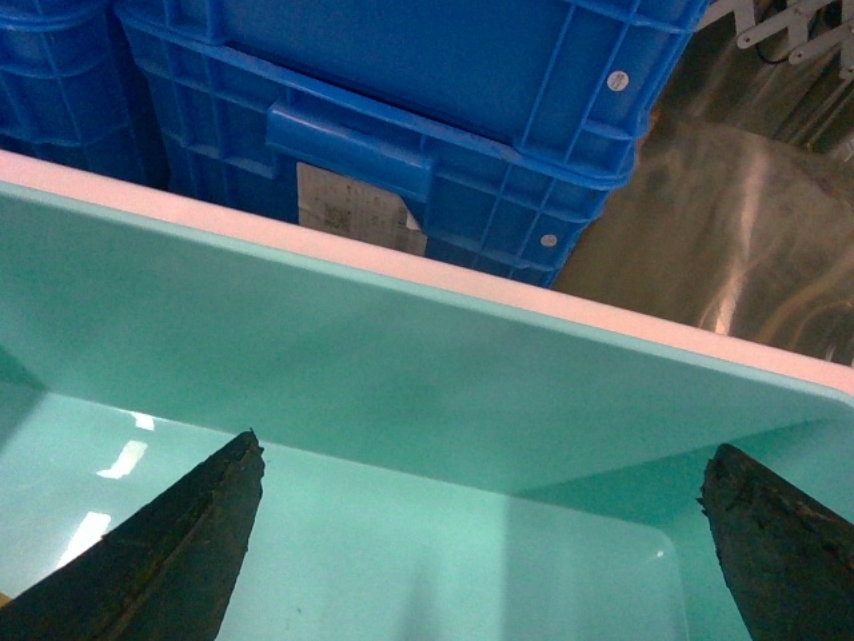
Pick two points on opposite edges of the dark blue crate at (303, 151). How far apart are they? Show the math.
Physical size ≈ 28.5 cm
Edge pixels: (155, 101), (572, 243)
Size in pixels = √((572 − 155)² + (243 − 101)²) = 441 px
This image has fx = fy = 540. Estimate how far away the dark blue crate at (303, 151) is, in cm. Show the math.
Distance = focal length × physical size ÷ size in pixels = 540 × 28.5 ÷ 441 = 34.9 cm
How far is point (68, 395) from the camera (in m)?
0.210
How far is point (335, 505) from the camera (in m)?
0.202
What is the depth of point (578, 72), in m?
0.266
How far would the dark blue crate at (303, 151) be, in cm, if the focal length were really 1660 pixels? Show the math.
Distance = focal length × physical size ÷ size in pixels = 1660 × 28.5 ÷ 441 = 107.3 cm
